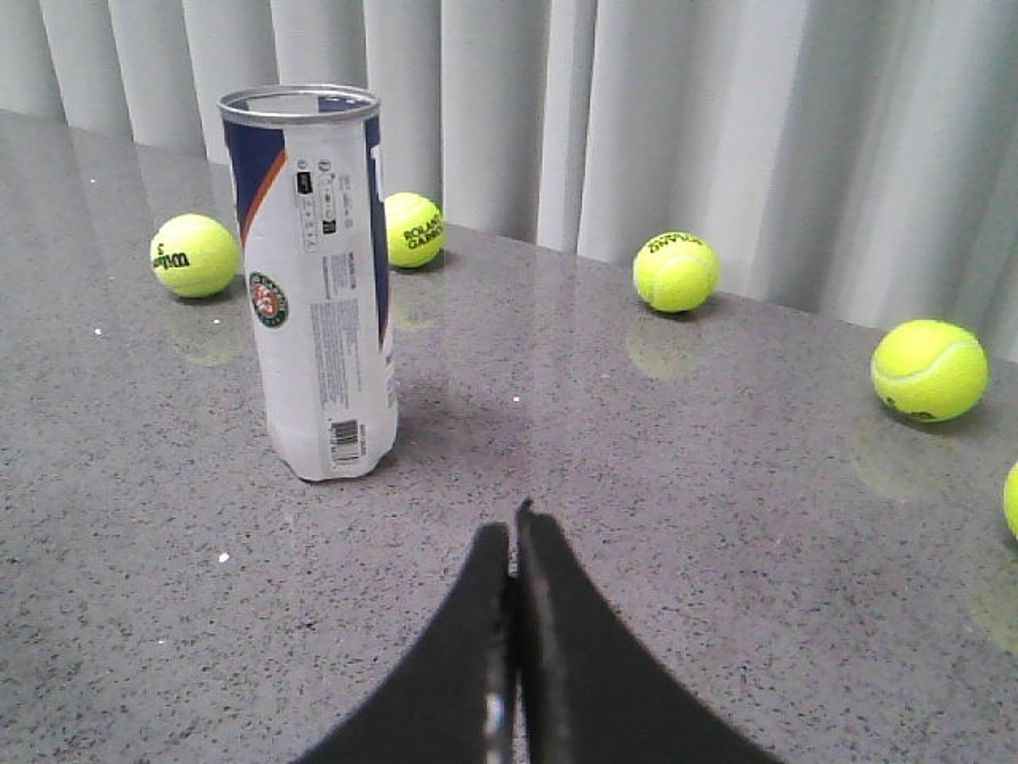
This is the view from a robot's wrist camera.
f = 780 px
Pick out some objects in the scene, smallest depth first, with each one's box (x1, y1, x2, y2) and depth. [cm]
1. tennis ball can: [220, 84, 398, 481], 35.2 cm
2. yellow tennis ball: [1002, 463, 1018, 538], 41.9 cm
3. yellow tennis ball: [870, 320, 989, 422], 50.1 cm
4. yellow tennis ball: [633, 232, 719, 314], 61.8 cm
5. yellow tennis ball: [150, 213, 240, 298], 62.4 cm
6. yellow tennis ball: [385, 193, 445, 267], 69.1 cm

